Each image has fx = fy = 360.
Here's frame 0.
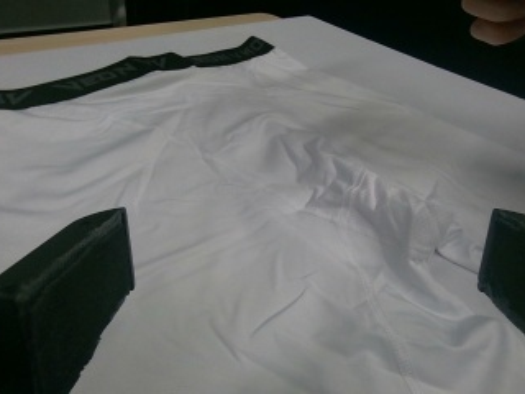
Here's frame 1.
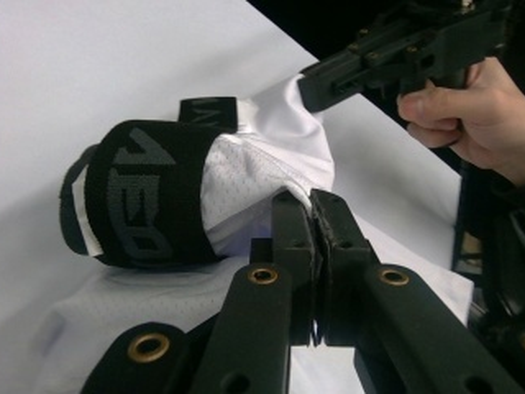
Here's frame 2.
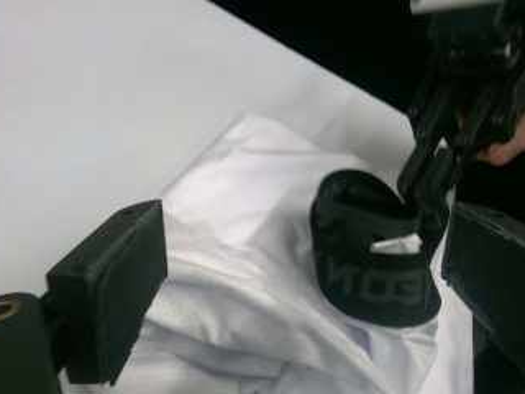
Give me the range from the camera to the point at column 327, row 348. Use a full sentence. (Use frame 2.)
The depth of the point at column 327, row 348 is 13.5 cm.
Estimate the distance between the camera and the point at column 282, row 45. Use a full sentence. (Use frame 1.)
The point at column 282, row 45 is at a depth of 41.2 cm.
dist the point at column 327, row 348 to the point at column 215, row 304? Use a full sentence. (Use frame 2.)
The segment joining the point at column 327, row 348 and the point at column 215, row 304 has a length of 4.6 cm.
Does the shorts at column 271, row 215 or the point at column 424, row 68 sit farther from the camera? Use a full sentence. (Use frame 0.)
Out of the shorts at column 271, row 215 and the point at column 424, row 68, the one further from the camera is the point at column 424, row 68.
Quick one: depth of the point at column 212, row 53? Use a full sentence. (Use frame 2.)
The distance between the lens and the point at column 212, row 53 is 36.6 cm.
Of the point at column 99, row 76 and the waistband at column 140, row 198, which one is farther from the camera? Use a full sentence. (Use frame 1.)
Seen from the camera, of the waistband at column 140, row 198 and the point at column 99, row 76 the further one is the point at column 99, row 76.
